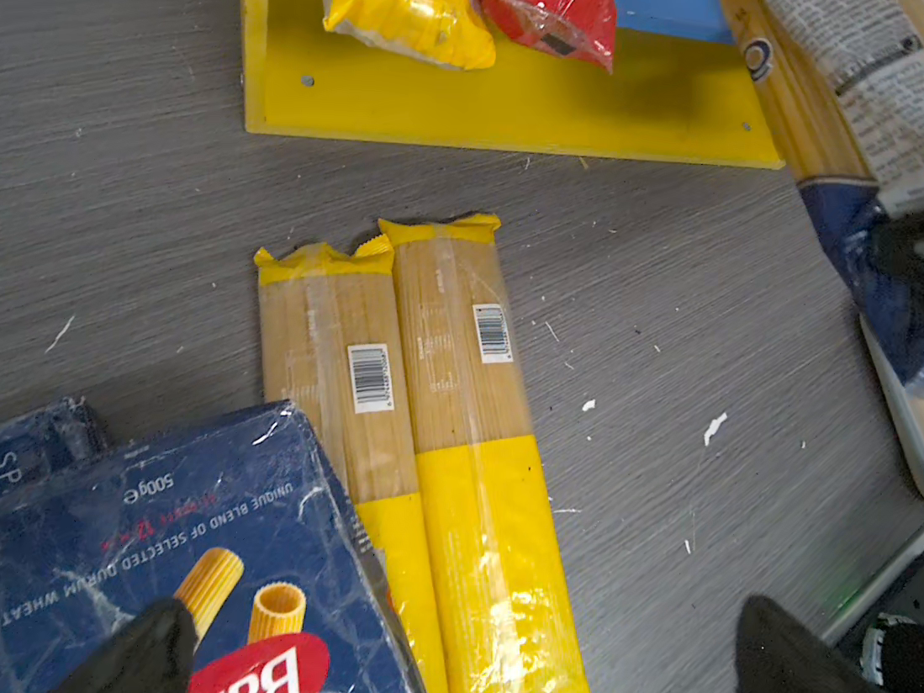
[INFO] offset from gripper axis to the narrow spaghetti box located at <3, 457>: Left: 21.0 centimetres / down: 8.8 centimetres
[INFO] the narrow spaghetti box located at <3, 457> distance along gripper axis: 14.9 centimetres
